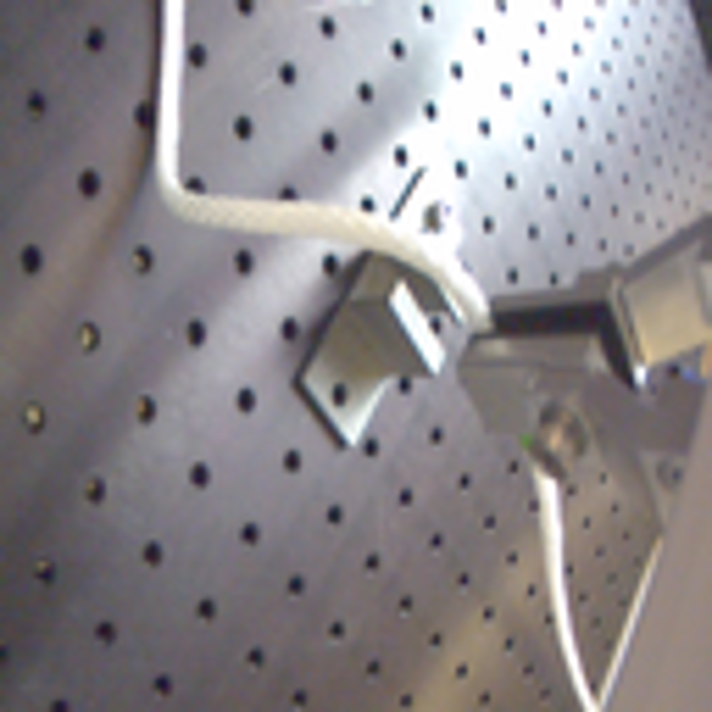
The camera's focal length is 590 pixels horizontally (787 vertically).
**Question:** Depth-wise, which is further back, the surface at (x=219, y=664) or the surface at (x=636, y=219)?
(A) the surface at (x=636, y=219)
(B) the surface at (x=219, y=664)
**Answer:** A

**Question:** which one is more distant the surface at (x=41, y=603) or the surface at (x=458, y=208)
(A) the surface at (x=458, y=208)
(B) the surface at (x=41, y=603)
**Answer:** A

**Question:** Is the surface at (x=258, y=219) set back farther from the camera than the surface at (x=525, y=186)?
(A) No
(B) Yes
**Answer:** A

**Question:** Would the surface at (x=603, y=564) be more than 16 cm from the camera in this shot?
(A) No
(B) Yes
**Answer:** B

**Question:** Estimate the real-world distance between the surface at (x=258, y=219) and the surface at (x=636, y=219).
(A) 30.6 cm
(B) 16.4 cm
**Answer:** A

